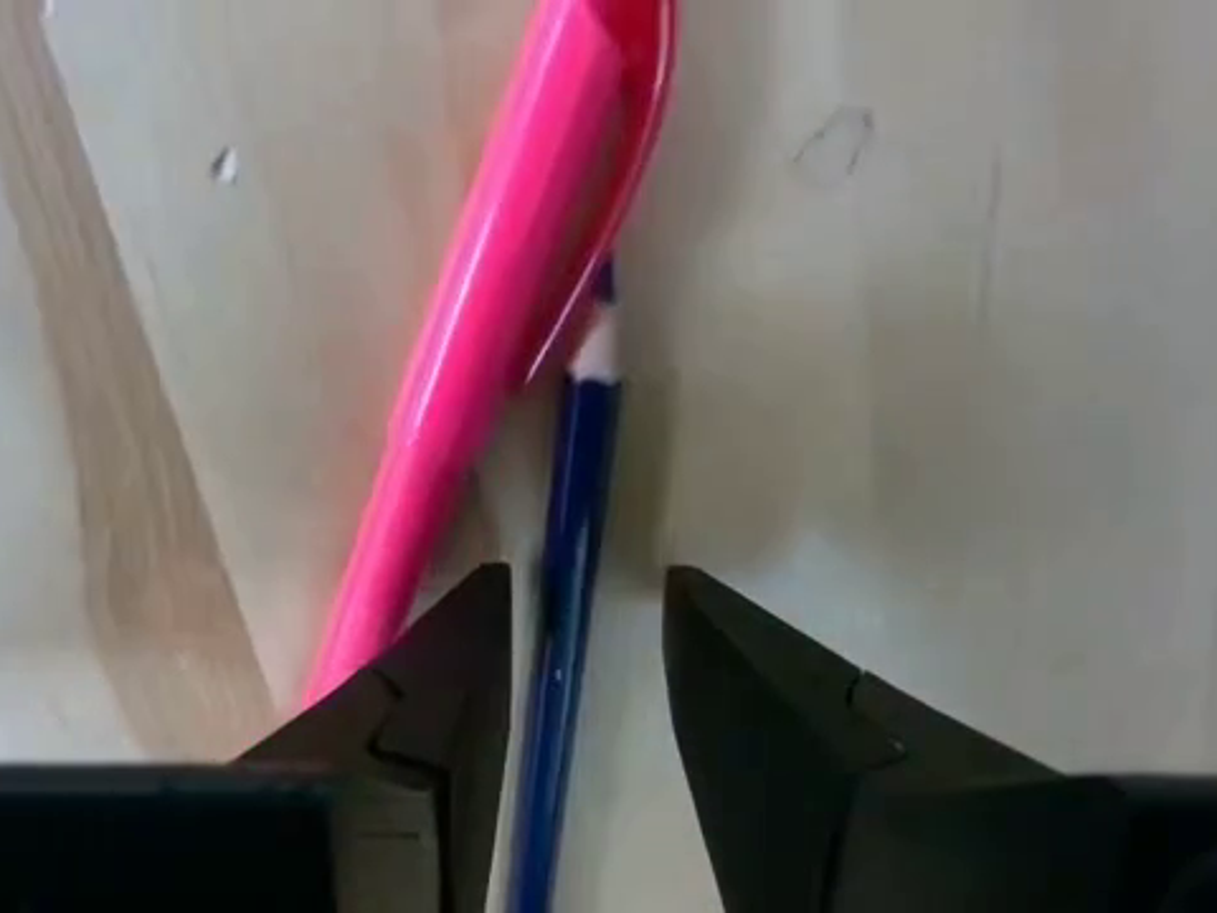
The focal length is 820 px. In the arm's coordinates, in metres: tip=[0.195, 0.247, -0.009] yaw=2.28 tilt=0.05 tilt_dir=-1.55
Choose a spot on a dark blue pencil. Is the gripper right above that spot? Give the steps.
Dark blue pencil: at (566, 549)
Going straight down, the gripper lands at: (601, 607)
Gap right in the image ≈ -0.005 m
Gap up in the image ≈ 0.010 m
Image right, in the arm's axes = (cos(yaw), sin(yaw)) = (cos(2.28), sin(2.28)) = (-0.651, 0.759)
Image up, in the arm's axes = (-sin(yaw), cos(yaw)) = (-0.759, -0.651)
Move = gap right × image right + gap up × image up = -0.005 × (-0.651, 0.759) + 0.010 × (-0.759, -0.651) = (-0.004, -0.010) m
Target = tip + move = (0.195, 0.247) + (-0.004, -0.010) = (0.191, 0.237) m
Distance to move = √((-0.004)² + (-0.010)²) = 0.011 m
Lined up (within 0.02 m)? 0.011 < 0.02, so yes
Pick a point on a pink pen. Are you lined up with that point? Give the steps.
Pink pen: at (498, 303)
Going straight down, the gripper lands at: (601, 607)
Gap right in the image ≈ -0.013 m
Gap up in the image ≈ 0.040 m
Image right, in the arm's axes = (cos(yaw), sin(yaw)) = (cos(2.28), sin(2.28)) = (-0.651, 0.759)
Image up, in the arm's axes = (-sin(yaw), cos(yaw)) = (-0.759, -0.651)
Move = gap right × image right + gap up × image up = -0.013 × (-0.651, 0.759) + 0.040 × (-0.759, -0.651) = (-0.022, -0.036) m
Target = tip + move = (0.195, 0.247) + (-0.022, -0.036) = (0.173, 0.211) m
Distance to move = √((-0.022)² + (-0.036)²) = 0.042 m
Lined up (within 0.02 m)? 0.042 ≥ 0.02, so no
